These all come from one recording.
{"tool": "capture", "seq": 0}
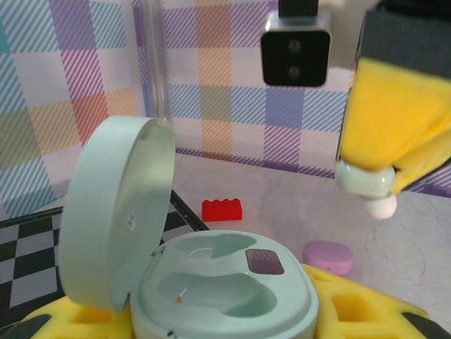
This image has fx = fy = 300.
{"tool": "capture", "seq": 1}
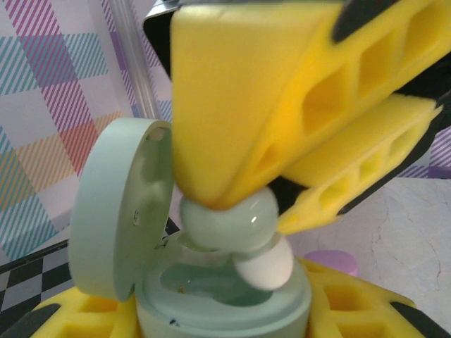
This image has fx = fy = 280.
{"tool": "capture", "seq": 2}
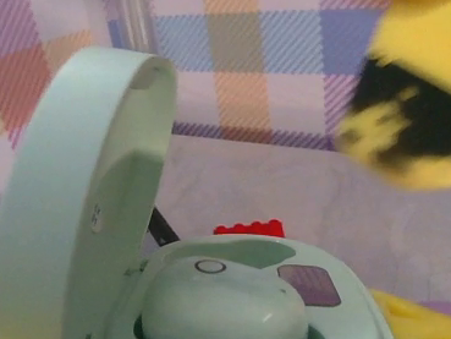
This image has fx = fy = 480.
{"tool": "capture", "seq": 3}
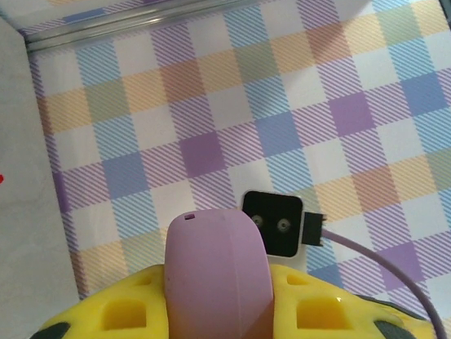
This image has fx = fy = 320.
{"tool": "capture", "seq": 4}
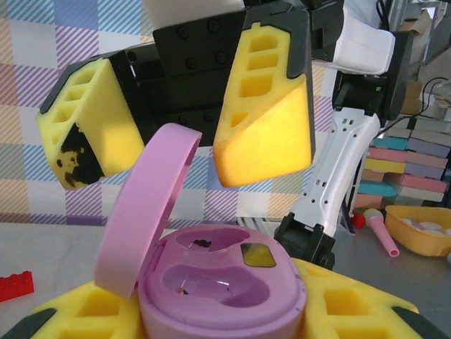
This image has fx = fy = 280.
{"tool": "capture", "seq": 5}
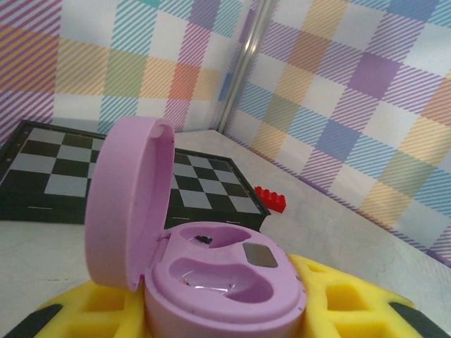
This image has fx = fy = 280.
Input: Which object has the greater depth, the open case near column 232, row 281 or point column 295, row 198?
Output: That would be point column 295, row 198.
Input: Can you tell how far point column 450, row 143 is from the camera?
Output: I'd say 602 millimeters.
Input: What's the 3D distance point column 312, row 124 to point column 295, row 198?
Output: approx 258 millimeters
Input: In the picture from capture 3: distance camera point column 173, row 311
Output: Approximately 71 millimeters.
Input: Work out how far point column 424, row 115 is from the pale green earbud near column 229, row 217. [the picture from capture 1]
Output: Close to 57 millimeters.
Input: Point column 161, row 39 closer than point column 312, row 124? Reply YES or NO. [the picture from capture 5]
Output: YES.
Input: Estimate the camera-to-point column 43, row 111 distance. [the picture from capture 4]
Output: Around 119 millimeters.
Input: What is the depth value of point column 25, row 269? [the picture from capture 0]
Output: Around 314 millimeters.
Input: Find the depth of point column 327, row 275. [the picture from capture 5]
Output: I'd say 71 millimeters.
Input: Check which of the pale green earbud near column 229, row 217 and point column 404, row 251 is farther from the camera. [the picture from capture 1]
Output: The farther one is point column 404, row 251.
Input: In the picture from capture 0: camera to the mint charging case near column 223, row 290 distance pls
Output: Somewhere near 65 millimeters.
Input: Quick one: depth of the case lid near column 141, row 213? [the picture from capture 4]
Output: Roughly 60 millimeters.
